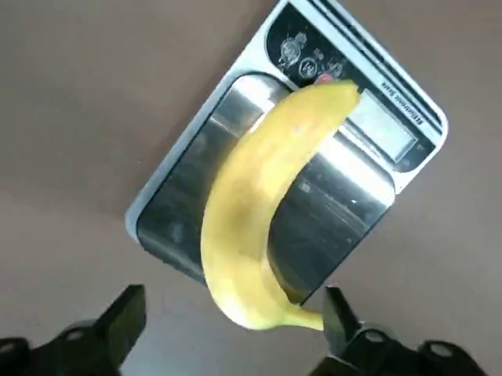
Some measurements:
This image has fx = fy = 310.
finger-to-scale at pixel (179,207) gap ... 8.2 cm.
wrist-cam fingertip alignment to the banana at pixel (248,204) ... Right by 0.5 cm, up by 4.1 cm.
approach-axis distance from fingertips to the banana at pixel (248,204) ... 2.6 cm.
